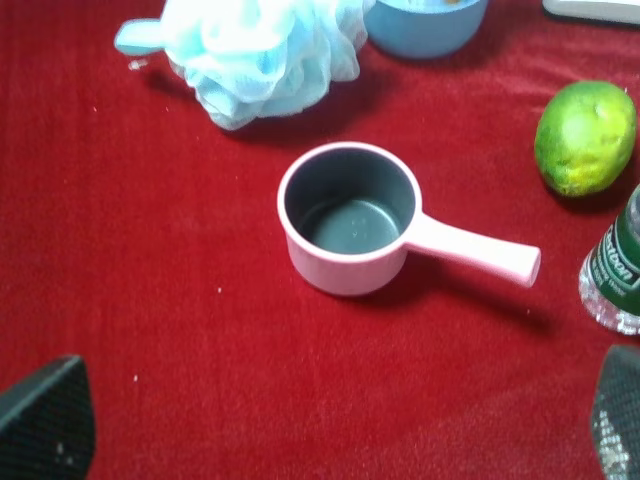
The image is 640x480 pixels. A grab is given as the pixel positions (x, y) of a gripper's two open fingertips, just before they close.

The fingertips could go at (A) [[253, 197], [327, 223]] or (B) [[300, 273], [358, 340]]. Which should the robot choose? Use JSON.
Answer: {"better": "A", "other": "finger_hits_object"}

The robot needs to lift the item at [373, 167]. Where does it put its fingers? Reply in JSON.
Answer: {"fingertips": [[349, 242], [405, 308]]}

